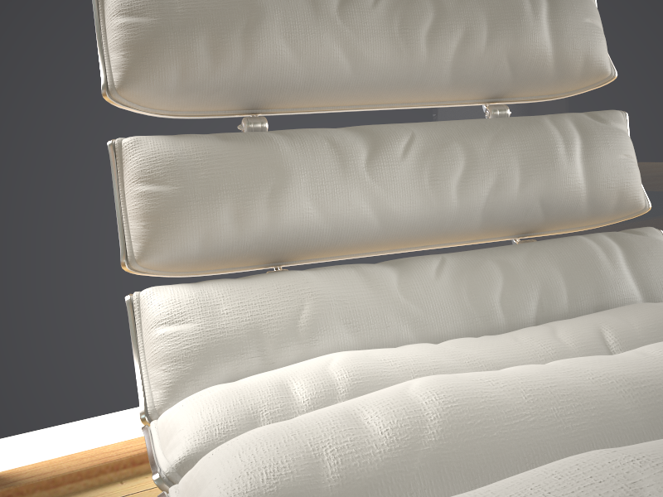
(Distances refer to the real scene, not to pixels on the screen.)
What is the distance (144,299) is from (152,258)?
1.5 inches

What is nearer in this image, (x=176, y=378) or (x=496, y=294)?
(x=176, y=378)

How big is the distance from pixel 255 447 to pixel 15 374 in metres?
0.86

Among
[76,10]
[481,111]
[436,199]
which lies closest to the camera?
[436,199]

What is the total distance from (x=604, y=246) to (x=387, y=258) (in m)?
0.68

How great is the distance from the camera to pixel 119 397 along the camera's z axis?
1164 mm

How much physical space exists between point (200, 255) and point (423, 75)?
0.30m

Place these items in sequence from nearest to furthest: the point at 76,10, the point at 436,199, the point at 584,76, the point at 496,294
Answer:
the point at 496,294 → the point at 436,199 → the point at 584,76 → the point at 76,10

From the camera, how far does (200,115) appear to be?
0.73m

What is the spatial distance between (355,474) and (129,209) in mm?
390

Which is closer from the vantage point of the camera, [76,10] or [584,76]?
[584,76]

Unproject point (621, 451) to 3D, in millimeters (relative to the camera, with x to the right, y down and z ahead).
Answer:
(101, 71, 256)

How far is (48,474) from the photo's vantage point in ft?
3.67

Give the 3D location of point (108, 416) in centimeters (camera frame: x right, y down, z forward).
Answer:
(-35, 26, 116)

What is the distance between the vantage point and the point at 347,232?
2.26ft

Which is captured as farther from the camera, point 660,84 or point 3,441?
point 660,84

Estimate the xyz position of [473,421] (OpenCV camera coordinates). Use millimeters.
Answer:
(70, 85, 363)

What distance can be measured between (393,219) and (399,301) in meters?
0.10

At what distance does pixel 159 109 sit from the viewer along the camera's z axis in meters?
0.71

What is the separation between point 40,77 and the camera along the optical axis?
1.06 metres

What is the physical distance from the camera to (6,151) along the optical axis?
3.44ft

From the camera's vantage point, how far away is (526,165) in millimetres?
730

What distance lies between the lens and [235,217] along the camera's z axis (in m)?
0.65
